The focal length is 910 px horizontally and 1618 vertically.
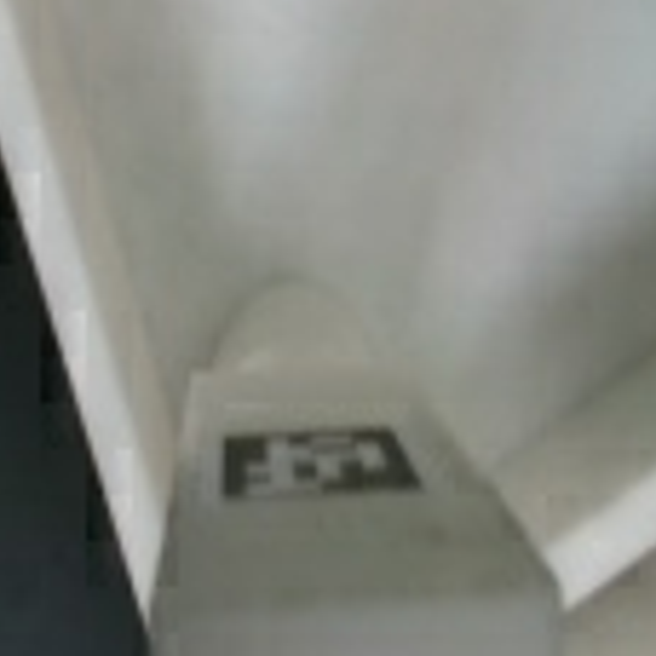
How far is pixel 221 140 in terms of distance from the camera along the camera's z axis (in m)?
0.159

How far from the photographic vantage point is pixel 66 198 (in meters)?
0.135

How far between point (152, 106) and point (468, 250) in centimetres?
5.8

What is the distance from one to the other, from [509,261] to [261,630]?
10.7 centimetres

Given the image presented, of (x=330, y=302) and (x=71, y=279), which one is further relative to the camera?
(x=330, y=302)

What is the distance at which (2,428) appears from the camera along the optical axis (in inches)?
6.51

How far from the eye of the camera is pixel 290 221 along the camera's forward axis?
161mm

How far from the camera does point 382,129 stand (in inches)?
6.30

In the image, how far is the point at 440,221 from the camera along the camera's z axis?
16.3 cm

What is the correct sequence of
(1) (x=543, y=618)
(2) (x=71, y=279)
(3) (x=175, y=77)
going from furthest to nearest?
(3) (x=175, y=77) > (2) (x=71, y=279) > (1) (x=543, y=618)

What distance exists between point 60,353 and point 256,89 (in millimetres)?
45

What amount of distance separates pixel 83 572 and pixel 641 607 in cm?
10.1

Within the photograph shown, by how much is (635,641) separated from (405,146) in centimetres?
6.2

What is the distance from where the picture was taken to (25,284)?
0.162 metres

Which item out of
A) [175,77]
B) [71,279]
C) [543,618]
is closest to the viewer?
[543,618]

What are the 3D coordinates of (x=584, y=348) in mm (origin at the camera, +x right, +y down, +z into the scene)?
(46, 2, 167)

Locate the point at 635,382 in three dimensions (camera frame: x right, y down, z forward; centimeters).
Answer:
(5.4, 0.5, 16.4)

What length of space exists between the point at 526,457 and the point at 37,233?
0.289 feet

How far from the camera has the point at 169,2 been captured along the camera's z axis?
0.155 meters

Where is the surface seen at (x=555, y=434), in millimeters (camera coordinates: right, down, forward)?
(41, 11, 166)

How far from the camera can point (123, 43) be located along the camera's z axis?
15.5 cm

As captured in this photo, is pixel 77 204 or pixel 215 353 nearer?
pixel 77 204

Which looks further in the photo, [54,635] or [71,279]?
[54,635]
